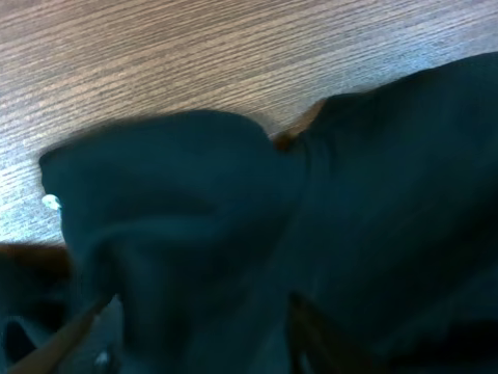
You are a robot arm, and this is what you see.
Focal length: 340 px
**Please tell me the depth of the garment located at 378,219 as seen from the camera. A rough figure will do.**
19 centimeters

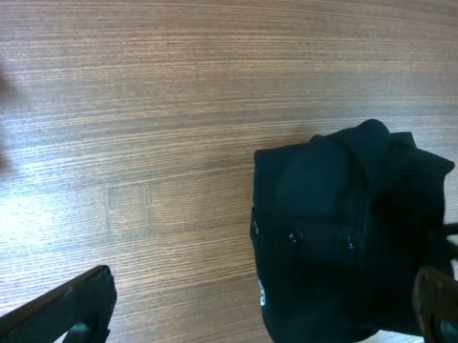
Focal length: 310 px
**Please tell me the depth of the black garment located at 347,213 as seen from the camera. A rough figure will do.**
26 centimeters

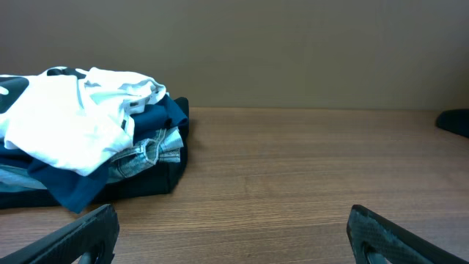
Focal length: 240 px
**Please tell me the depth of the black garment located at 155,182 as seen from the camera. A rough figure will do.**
33 centimeters

